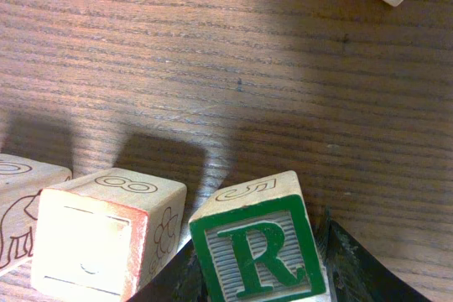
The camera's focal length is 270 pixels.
| wrist image vertical delta from the gripper's centerline to the cube seen at (25, 175) (metres) | 0.028 up |
| the block seen at (251, 231) alignment move from the gripper axis (metres) | 0.002 to the left; 0.025 up |
| hand lateral shift for the cube seen at (25, 175) (metres) | 0.075 to the left |
